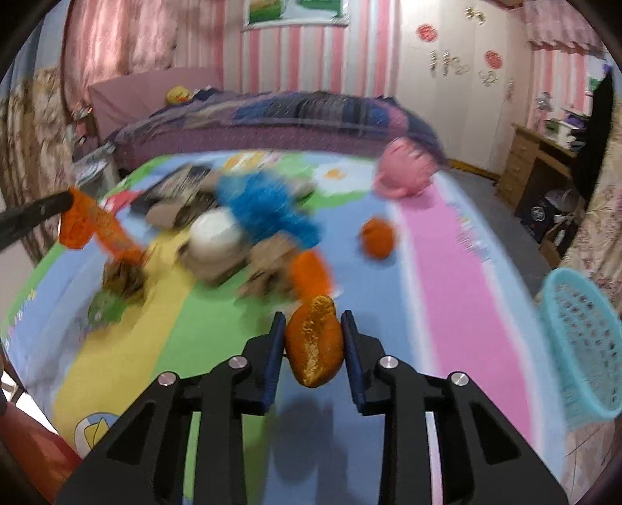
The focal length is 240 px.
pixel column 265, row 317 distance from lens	176 millimetres
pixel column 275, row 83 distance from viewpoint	2403 millimetres
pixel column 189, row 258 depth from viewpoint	213 millimetres
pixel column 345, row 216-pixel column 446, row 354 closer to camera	pixel column 446, row 354
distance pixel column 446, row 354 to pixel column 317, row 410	103 millimetres
